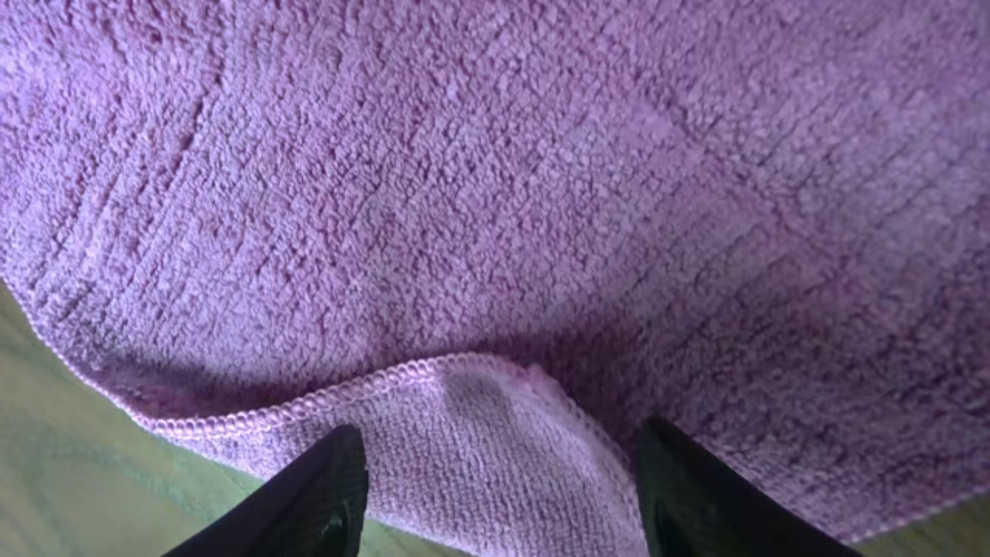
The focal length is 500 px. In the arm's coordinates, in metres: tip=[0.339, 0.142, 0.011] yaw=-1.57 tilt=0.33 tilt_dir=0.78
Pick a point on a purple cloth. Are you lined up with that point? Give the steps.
Purple cloth: at (644, 195)
Where the gripper would land: (511, 411)
Offset right in the picture: about 0.026 m
Offset up in the picture: about 0.049 m
Picture right, in the arm's axes = (cos(yaw), sin(yaw)) = (cos(-1.57), sin(-1.57)) = (0.001, -1.000)
Picture up, in the arm's axes = (-sin(yaw), cos(yaw)) = (1.000, 0.001)
Move = offset right * picture right + offset up * picture up = 0.026 * (0.001, -1.000) + 0.049 * (1.000, 0.001) = (0.049, -0.026) m
Goal = tip + move = (0.339, 0.142) + (0.049, -0.026) = (0.388, 0.116) m
Length of the move = sqrt(0.049^2 + (-0.026)^2) = 0.055 m
Lined up (within 0.02 m)? 0.055 >= 0.02, so no
